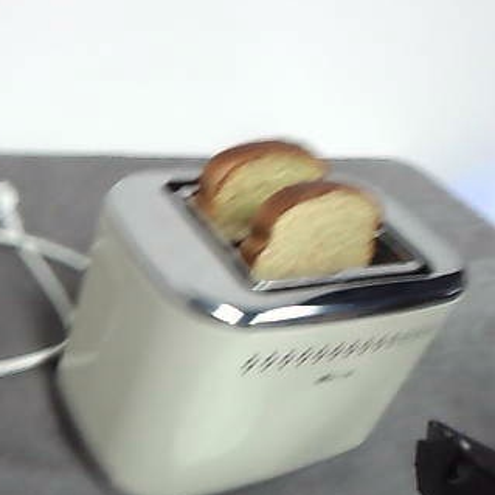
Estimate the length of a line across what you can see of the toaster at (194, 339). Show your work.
Actual size ≈ 23.8 cm
Edges: (76, 319), (406, 375)
Size in pixels = √((406 - 76)² + (375 - 319)²) = 335 px
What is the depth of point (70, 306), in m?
0.626
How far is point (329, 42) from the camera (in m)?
0.948
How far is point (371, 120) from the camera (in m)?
1.093
